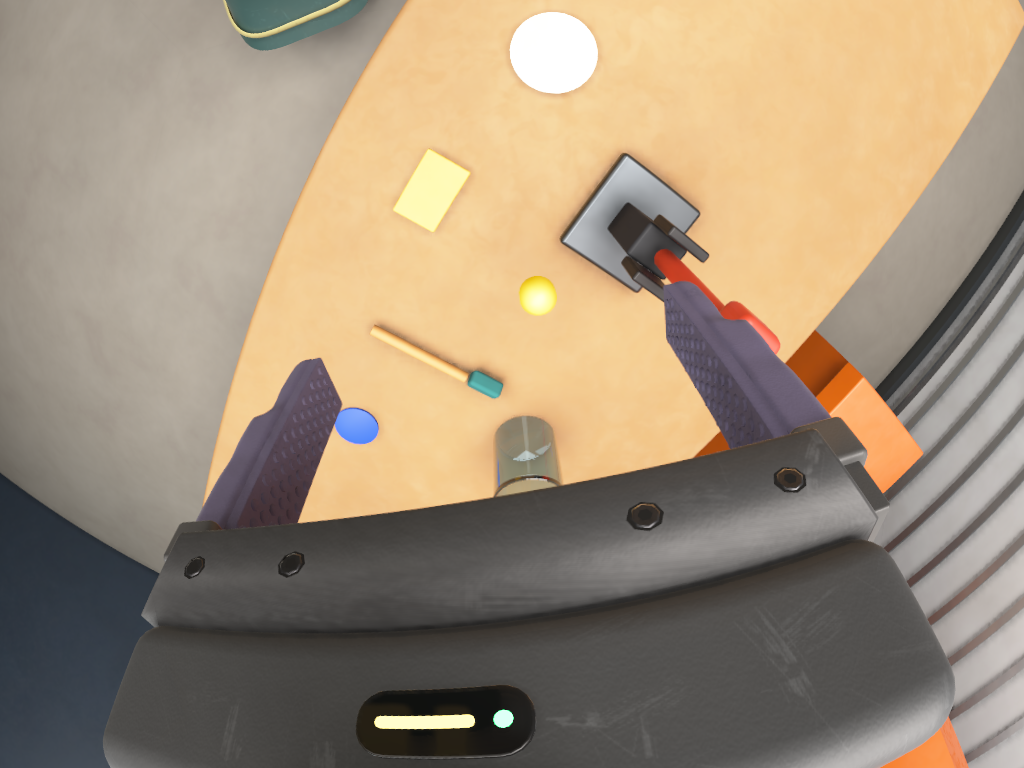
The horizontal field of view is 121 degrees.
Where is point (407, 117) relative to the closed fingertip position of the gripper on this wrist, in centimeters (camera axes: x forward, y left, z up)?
(34.7, 11.6, 29.9)

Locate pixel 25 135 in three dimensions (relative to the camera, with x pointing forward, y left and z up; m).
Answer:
(0.978, 1.819, 0.929)

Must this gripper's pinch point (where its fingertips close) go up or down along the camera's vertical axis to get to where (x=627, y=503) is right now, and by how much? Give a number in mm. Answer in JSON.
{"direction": "down", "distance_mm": 27}

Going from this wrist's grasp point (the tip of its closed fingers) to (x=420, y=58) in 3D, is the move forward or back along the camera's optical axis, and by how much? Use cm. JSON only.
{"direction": "forward", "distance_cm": 30.9}

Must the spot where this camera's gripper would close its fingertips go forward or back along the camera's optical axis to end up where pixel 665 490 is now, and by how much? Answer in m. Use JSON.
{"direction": "back", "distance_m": 0.091}

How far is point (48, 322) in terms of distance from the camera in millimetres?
1410

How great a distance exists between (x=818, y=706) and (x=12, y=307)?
105.12 inches

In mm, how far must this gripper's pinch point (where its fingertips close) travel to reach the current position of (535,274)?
485

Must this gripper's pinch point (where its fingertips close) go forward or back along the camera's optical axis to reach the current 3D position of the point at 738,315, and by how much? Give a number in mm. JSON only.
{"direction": "forward", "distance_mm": 145}

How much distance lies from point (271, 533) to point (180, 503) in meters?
2.591

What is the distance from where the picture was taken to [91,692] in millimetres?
1559

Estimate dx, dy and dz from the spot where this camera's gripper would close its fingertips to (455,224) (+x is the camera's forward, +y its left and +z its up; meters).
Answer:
(0.425, 0.064, 0.186)

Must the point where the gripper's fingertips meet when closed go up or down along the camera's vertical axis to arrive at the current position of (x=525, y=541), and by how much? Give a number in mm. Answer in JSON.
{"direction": "down", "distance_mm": 32}

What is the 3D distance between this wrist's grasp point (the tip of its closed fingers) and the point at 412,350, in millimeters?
523

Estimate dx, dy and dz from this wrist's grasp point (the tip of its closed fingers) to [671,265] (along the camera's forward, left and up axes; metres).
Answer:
(0.275, -0.155, 0.098)

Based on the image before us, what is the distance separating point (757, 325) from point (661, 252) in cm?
18.8

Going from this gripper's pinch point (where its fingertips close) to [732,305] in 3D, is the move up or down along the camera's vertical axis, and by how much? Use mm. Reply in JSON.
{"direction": "up", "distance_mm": 42}

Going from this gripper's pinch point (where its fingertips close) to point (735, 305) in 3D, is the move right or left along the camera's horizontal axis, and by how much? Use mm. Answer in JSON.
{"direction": "right", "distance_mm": 159}

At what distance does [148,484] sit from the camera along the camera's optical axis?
1.929 m

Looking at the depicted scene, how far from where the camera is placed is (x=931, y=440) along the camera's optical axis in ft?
4.667
